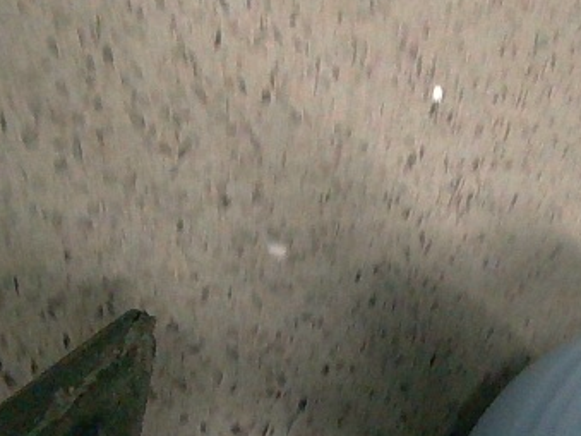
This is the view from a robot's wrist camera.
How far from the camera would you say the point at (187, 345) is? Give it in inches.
4.7
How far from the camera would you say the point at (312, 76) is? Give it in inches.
5.2
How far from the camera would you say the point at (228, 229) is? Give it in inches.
4.8
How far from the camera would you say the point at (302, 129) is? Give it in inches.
5.2
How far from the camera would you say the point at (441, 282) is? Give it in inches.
6.1
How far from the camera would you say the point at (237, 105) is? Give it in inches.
4.9
